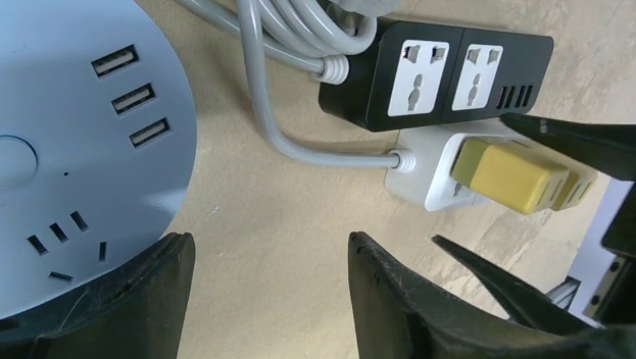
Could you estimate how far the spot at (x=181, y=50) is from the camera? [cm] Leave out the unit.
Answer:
15.5
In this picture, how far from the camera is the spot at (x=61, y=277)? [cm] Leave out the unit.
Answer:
13.0
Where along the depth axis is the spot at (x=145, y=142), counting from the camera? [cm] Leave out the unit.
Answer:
13.0
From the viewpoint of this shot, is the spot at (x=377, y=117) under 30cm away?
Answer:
Yes
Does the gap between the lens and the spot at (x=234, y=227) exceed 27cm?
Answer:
No
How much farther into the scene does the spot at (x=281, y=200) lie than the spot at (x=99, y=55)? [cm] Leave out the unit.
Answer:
10.8
